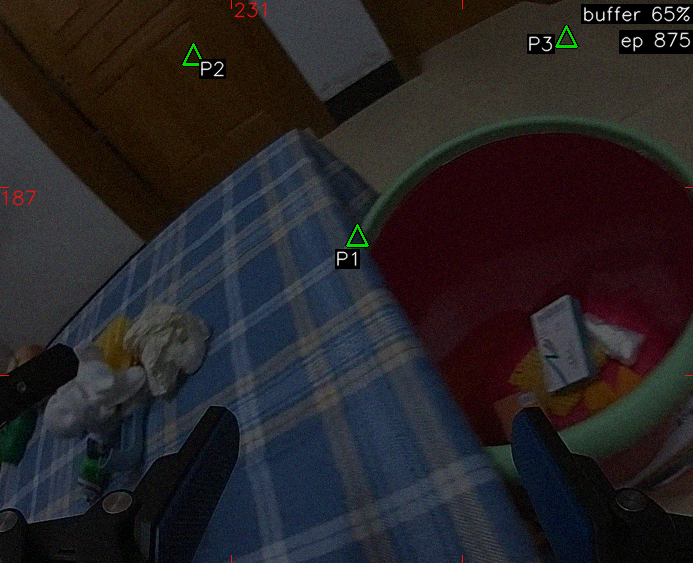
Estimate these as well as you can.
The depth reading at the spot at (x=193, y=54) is 1617 millimetres.
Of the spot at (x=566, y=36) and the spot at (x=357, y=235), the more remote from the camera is the spot at (x=566, y=36).
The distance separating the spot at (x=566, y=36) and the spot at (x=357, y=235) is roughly 1692 millimetres.
